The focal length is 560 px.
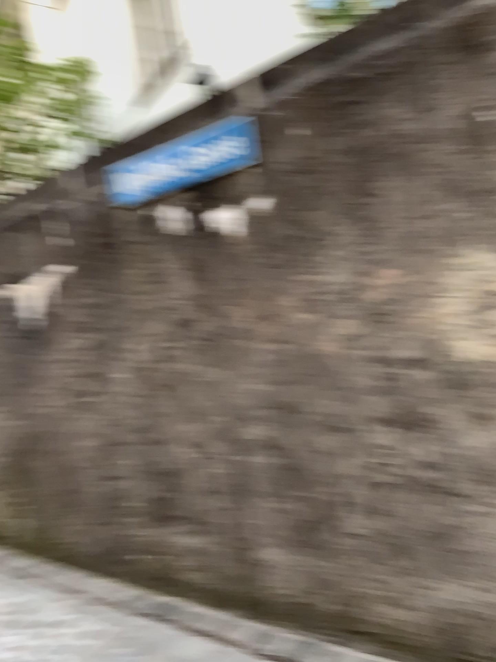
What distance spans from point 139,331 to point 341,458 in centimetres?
122

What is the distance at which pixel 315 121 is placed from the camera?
2.21 m

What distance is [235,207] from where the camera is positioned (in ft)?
8.04

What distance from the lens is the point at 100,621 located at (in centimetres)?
259

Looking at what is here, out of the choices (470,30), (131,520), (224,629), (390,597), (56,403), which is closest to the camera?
(470,30)

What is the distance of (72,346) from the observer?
3.10m

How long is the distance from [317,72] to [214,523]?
197 cm

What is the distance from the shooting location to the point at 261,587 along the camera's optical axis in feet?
7.85

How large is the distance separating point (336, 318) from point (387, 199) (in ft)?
1.60

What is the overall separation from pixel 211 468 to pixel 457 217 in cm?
149

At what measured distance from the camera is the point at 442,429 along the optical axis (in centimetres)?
194

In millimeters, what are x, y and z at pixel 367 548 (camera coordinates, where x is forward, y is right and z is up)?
(2110, 453, -826)

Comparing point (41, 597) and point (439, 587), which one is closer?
point (439, 587)

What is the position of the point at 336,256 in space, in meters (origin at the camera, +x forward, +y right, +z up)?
(2.17, 0.35, 0.29)

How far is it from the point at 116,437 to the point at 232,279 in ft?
3.59

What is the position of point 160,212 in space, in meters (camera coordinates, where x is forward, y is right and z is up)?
(2.71, -0.43, 0.58)

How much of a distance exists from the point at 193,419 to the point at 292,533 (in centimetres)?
68

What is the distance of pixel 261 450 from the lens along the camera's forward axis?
2388 mm

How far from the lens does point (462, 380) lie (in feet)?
6.24

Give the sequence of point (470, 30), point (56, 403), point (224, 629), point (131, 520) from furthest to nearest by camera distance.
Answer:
point (56, 403), point (131, 520), point (224, 629), point (470, 30)

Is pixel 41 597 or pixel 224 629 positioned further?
pixel 41 597

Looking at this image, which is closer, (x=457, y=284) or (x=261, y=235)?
(x=457, y=284)

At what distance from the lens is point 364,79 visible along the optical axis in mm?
2090
